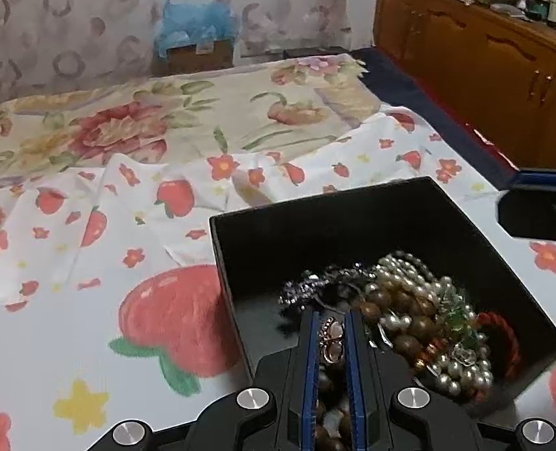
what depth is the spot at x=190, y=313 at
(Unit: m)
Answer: Roughly 0.223 m
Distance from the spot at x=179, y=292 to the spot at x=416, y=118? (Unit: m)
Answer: Roughly 0.836 m
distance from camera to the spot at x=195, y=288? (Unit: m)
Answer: Roughly 0.236 m
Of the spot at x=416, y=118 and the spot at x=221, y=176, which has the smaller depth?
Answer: The spot at x=221, y=176
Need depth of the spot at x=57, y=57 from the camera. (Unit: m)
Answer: Roughly 1.581 m
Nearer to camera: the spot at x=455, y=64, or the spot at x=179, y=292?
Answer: The spot at x=179, y=292
